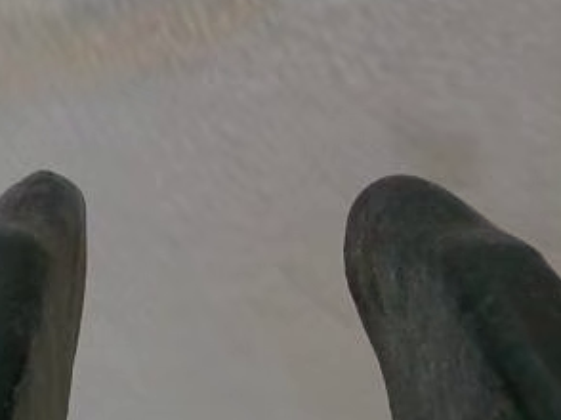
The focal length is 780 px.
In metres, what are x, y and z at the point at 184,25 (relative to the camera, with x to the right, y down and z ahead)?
(-0.018, -0.035, 0.146)

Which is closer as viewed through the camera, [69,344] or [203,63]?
[69,344]

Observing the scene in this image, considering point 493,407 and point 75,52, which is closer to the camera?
point 493,407

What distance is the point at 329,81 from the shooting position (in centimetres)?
14.8

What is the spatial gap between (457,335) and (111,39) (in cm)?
10.2

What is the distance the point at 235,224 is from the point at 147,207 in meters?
0.020

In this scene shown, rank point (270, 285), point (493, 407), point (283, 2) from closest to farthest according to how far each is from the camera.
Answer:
point (493, 407) < point (283, 2) < point (270, 285)

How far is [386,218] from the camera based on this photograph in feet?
0.322

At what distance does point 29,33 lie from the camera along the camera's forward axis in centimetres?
15.1

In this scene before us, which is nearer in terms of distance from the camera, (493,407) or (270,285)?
(493,407)

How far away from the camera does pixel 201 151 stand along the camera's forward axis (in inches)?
6.34

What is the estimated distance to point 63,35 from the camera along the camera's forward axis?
0.493 feet

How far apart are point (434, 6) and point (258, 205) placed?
0.054m

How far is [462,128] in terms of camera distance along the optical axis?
14.9 centimetres

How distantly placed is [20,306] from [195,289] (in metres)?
0.114

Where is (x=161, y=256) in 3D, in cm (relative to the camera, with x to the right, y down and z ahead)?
(-2.7, 1.1, 17.6)

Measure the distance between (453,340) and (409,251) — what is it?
1.4 centimetres

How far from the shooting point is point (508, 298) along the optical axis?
7.0 cm

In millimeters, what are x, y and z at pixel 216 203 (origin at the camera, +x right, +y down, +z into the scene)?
(-14, -1, 167)

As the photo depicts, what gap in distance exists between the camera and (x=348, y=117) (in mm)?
152

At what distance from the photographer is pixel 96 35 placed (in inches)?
5.89

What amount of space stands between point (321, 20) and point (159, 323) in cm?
8.4

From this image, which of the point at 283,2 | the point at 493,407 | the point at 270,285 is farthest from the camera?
the point at 270,285
